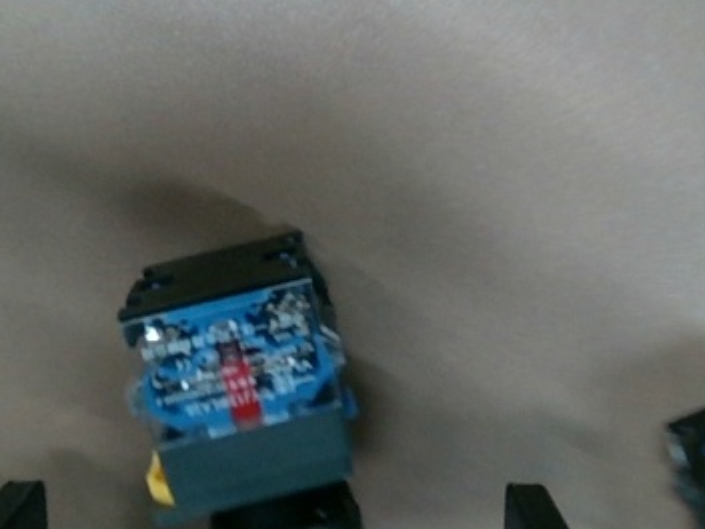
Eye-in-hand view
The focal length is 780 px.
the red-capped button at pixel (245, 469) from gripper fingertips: 1.6 cm
